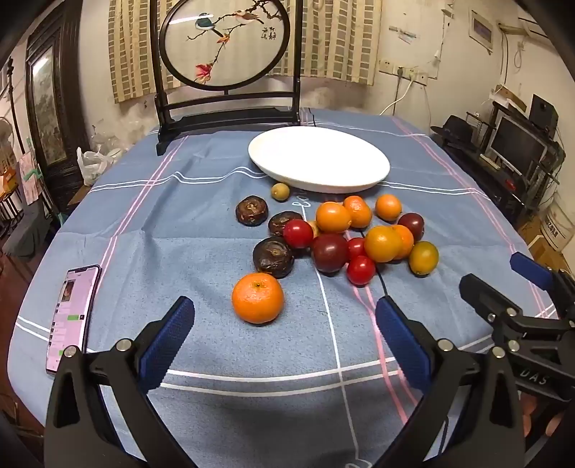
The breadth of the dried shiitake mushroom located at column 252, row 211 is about 0.042 m.
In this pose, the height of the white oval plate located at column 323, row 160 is 0.034 m.
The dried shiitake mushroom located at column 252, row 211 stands 0.017 m high.
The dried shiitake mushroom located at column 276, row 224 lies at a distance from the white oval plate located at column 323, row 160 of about 0.213 m.
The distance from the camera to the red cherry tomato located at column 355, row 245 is 0.230 m.
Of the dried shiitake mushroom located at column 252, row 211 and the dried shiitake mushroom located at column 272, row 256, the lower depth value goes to the dried shiitake mushroom located at column 272, row 256.
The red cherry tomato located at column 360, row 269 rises 0.024 m from the table.
